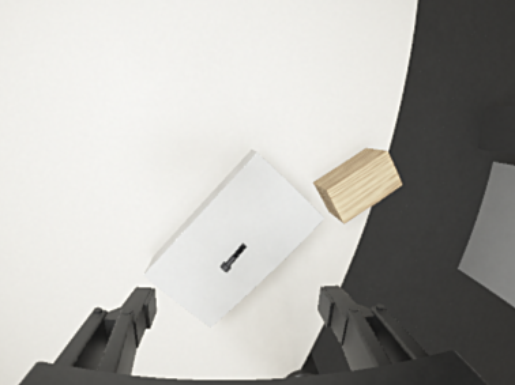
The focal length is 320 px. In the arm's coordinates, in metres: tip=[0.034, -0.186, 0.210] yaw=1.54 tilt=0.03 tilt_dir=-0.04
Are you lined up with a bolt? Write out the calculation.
Bolt: at (232, 259)
Where the gripper would land: (228, 200)
Offset right in the picture: about 0.007 m
Offset up in the picture: about -0.084 m
Picture right, in the arm's axes = (cos(yaw), sin(yaw)) = (cos(1.54), sin(1.54)) = (0.031, 1.000)
Picture up, in the arm's axes = (-sin(yaw), cos(yaw)) = (-1.000, 0.031)
Move = offset right * picture right + offset up * picture up = 0.007 * (0.031, 1.000) + (-0.084) * (-1.000, 0.031) = (0.084, 0.004) m
Goal = tip + move = (0.034, -0.186) + (0.084, 0.004) = (0.118, -0.182) m
Length of the move = sqrt(0.084^2 + 0.004^2) = 0.084 m
Lined up (within 0.02 m)? 0.084 >= 0.02, so no
